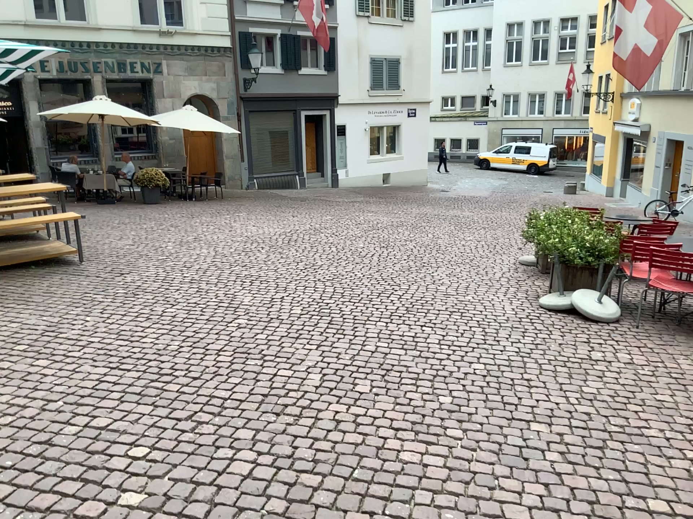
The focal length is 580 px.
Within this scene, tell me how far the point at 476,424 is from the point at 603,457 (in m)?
0.67

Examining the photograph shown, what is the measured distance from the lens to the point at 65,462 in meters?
2.74

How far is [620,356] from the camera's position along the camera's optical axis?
459 cm

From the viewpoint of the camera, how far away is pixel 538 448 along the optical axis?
3.05 meters

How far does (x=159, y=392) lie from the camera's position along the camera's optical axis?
361 centimetres

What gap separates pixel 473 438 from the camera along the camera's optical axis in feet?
10.3

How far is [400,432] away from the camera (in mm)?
3191

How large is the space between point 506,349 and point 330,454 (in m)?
2.29

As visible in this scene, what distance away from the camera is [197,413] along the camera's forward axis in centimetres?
333

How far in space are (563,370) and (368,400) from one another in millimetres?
1596

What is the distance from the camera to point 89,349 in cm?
440

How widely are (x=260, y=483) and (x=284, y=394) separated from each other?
105cm

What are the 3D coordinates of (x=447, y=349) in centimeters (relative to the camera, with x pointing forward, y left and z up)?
(468, -86, -72)

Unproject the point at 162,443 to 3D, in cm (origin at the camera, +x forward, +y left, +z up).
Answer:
(295, 91, -94)

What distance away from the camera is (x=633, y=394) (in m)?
3.85

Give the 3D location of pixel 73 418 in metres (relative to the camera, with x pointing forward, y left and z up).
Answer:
(3.20, 1.49, -0.89)
